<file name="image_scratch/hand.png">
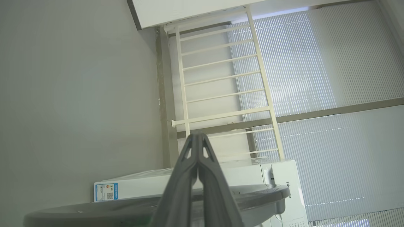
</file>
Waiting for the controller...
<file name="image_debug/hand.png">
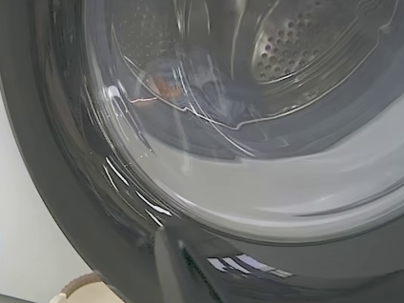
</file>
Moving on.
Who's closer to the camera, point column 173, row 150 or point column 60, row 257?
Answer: point column 173, row 150
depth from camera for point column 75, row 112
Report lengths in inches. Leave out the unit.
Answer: 17.1
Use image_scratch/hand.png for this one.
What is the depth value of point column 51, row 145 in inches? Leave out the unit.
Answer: 18.9
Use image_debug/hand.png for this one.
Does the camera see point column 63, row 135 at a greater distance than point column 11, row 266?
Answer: no
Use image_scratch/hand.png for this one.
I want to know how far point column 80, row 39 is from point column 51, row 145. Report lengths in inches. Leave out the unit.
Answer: 18.3
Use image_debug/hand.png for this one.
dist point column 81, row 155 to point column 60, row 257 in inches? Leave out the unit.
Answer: 6.8
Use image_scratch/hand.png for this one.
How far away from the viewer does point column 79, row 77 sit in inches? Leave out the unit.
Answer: 24.8
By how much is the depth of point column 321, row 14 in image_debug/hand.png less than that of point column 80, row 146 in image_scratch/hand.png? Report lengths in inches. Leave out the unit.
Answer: 5.3
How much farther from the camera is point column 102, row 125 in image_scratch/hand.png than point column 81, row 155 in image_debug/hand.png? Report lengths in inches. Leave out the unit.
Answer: 10.7
